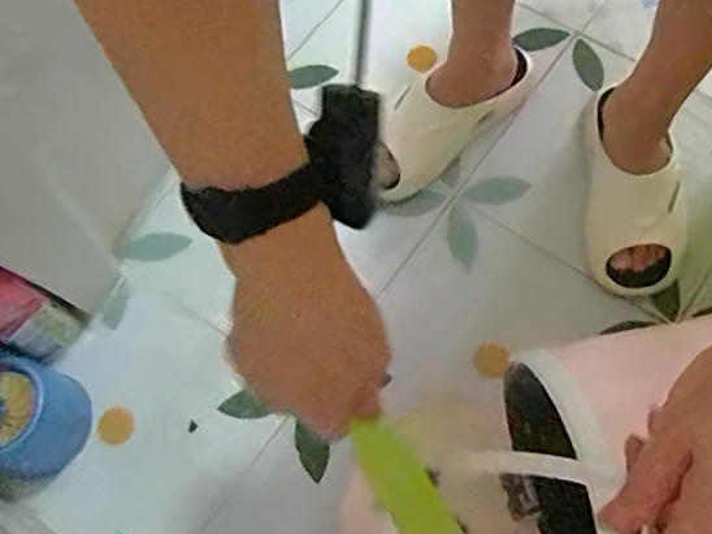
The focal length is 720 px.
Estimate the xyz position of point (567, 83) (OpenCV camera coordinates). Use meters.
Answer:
(0.273, -0.237, 0.930)

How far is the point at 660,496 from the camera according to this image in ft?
1.008

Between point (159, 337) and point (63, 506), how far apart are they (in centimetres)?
20.0

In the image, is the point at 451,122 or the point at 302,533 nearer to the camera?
the point at 302,533

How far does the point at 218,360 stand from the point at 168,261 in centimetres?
13.8

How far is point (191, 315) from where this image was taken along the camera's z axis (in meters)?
0.853

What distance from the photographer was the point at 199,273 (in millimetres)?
871

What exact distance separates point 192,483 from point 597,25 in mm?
771

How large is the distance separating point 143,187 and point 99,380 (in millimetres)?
234

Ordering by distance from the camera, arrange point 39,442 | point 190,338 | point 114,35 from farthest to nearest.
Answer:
point 190,338 > point 39,442 > point 114,35

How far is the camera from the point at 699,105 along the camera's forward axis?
0.900m

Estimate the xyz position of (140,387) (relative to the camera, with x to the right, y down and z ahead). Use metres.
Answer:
(-0.237, 0.134, 0.810)

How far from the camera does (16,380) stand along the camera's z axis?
0.742m

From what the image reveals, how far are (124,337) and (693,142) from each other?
2.421 ft

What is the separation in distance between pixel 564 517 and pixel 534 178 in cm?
41.6

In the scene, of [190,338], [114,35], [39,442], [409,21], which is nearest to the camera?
[114,35]

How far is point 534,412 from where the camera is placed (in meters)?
0.702

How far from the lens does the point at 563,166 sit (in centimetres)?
90.5

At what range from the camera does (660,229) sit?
2.602 feet

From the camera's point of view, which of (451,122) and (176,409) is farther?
(451,122)

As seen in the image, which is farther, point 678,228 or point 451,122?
point 451,122

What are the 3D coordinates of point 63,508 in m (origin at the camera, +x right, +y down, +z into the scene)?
(-0.298, 0.246, 0.749)

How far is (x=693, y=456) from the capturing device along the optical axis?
0.304m
